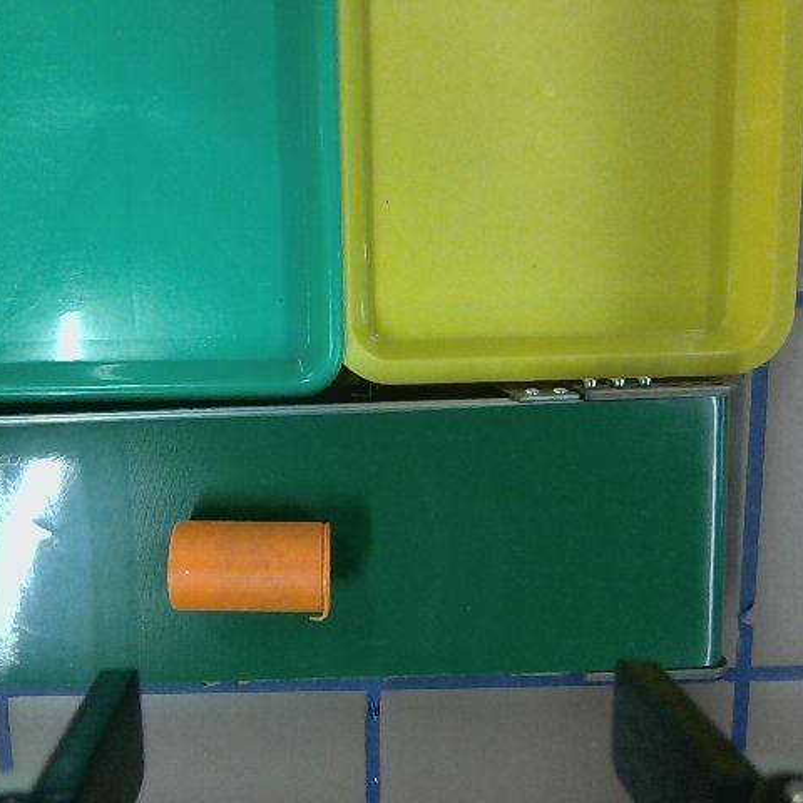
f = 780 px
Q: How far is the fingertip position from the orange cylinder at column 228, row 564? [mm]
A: 246 mm
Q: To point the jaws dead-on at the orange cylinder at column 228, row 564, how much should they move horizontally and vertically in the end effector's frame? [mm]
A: left 57 mm / down 52 mm
